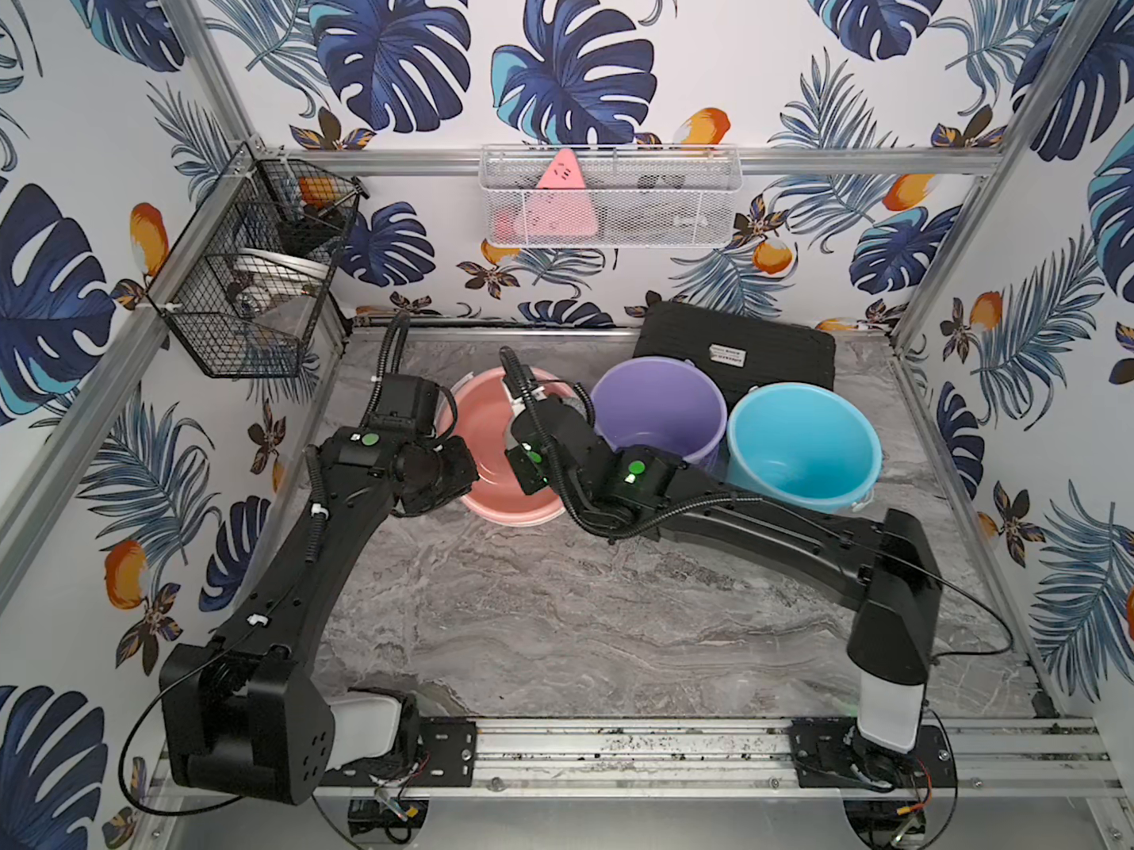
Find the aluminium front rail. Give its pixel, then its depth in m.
(516, 759), 0.767 m
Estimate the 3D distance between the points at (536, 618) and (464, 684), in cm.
13.2
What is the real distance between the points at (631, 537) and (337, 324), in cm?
93.4
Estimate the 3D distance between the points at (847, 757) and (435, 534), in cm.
65.6
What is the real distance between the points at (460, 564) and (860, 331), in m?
0.955
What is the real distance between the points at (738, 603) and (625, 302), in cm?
62.7
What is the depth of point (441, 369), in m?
1.181
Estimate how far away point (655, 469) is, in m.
0.565
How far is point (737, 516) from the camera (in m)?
0.511
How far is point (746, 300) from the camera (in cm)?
121.4
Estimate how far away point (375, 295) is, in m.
1.248
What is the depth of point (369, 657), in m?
0.842
